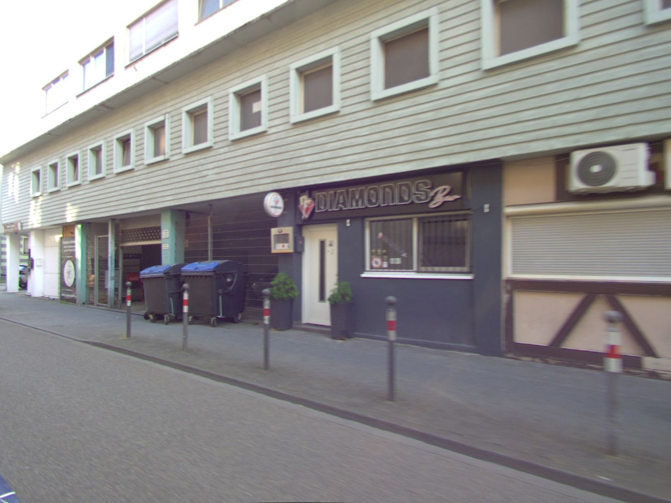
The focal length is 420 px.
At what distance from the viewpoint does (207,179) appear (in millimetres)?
10016

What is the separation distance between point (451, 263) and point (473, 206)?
970 millimetres

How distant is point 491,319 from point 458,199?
1.87 meters

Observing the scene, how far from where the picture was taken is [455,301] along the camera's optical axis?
6.81 m

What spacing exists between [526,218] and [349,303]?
3.24 meters

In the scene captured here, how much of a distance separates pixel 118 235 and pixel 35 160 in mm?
5372

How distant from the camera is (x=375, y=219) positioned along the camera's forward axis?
7.80 meters

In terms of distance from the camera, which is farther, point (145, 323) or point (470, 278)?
point (145, 323)

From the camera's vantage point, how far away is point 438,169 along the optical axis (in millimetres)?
6932

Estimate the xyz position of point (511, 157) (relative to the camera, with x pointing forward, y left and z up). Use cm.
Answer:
(634, -256, 134)

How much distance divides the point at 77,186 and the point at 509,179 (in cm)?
1440

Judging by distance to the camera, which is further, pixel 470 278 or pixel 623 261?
pixel 470 278

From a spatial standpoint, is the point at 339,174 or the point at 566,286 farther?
the point at 339,174

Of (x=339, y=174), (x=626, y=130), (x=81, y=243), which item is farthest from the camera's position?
(x=81, y=243)

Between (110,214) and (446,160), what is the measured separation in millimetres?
10934

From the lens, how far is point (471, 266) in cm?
680

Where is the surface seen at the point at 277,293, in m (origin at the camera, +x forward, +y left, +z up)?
(8.55, 1.20, -0.84)

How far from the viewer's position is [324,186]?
8.38 m

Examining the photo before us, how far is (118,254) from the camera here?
52.4 ft

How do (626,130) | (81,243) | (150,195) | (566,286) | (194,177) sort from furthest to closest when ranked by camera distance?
(81,243), (150,195), (194,177), (566,286), (626,130)

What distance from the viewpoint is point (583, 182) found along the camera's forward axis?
5598 mm

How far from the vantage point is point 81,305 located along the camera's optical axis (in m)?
14.9

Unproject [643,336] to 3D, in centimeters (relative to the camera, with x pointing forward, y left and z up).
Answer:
(548, -380, -102)
